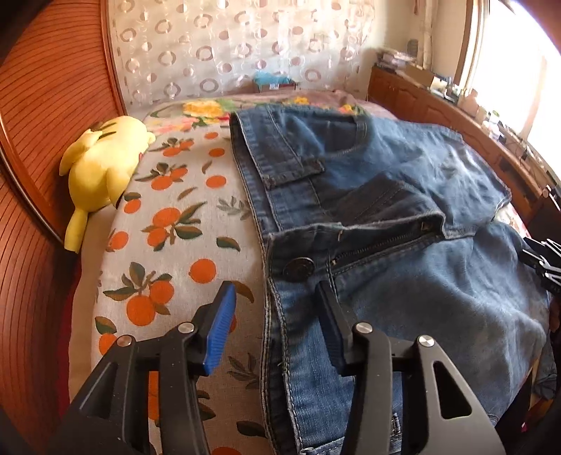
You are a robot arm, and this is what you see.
The real-world distance between the surface at column 285, row 158 and the surface at column 208, row 122 is approximately 748 mm.
The real-world distance between the surface at column 336, row 86 and the surface at column 103, row 307 is approximately 2154 mm.
The real-world distance between the surface at column 159, row 145 and the surface at column 223, row 249 is approximately 200 mm.
Of the surface at column 285, row 158 and the surface at column 103, row 307, the camera is closer to the surface at column 103, row 307.
